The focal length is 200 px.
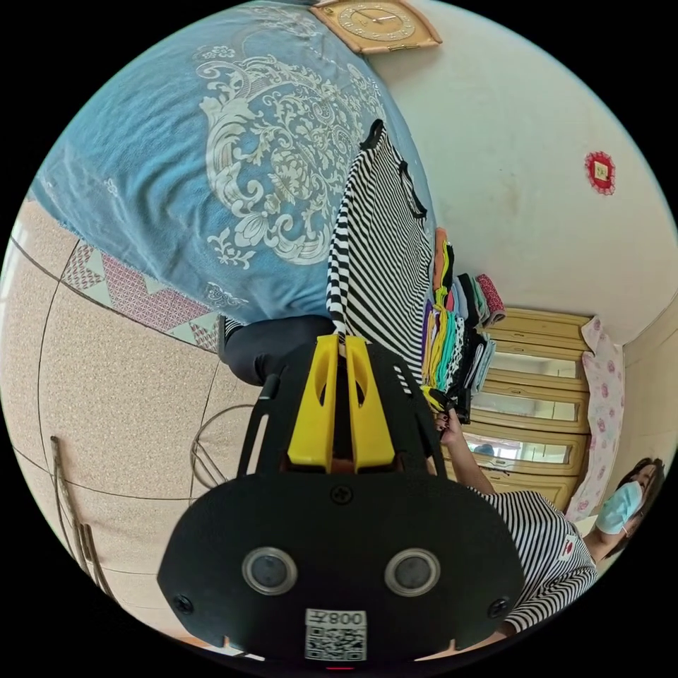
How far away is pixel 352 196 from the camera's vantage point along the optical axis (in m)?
0.322

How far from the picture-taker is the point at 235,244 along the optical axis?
207 mm

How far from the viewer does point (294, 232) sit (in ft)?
0.781

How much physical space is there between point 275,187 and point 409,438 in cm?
28.8

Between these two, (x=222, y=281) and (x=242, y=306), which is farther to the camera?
(x=242, y=306)

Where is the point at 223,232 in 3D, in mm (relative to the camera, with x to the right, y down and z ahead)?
(-142, -134, 190)

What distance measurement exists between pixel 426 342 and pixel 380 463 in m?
0.977

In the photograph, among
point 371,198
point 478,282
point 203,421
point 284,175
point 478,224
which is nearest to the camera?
point 284,175

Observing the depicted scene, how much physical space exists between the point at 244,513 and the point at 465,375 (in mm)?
1543

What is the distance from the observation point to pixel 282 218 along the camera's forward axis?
0.217 metres

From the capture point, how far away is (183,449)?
25.66 inches

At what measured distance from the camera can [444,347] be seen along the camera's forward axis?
94.2 cm

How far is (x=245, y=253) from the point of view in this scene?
224mm

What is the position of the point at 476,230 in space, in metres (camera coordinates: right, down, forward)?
(1.041, -0.896, 1.187)

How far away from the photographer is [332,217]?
0.300 meters

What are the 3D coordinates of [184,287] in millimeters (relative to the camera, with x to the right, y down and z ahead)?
(-312, -116, 311)

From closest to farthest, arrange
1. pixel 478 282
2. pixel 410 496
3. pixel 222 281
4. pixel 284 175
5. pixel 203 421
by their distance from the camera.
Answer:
1. pixel 410 496
2. pixel 284 175
3. pixel 222 281
4. pixel 203 421
5. pixel 478 282

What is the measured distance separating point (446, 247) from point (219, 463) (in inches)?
74.59

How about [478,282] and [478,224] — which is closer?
[478,224]

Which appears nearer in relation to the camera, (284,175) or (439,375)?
(284,175)

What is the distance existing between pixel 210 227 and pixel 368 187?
15.33 inches

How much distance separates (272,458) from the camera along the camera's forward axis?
0.198ft

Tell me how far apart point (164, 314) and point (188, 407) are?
0.402 m
